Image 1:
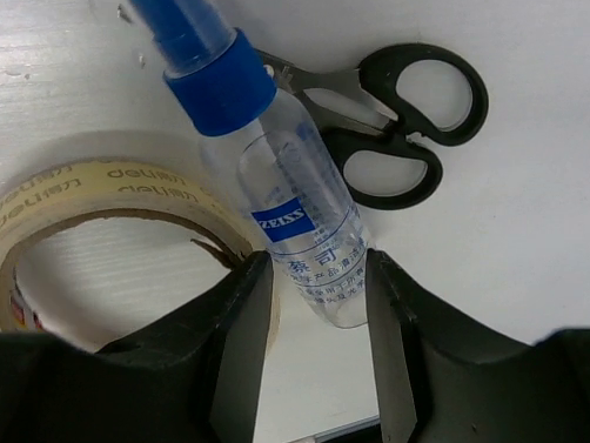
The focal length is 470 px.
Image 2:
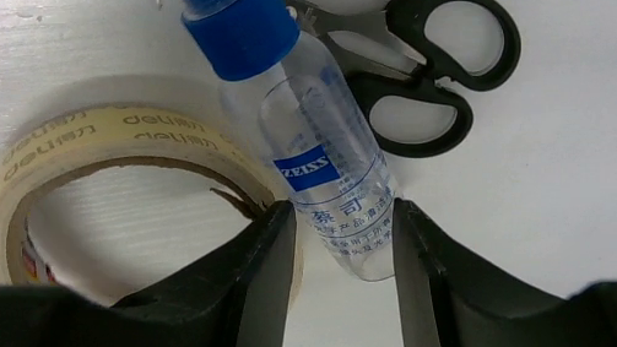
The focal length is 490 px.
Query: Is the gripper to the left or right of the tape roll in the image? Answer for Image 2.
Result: right
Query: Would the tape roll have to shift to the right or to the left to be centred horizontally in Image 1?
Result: right
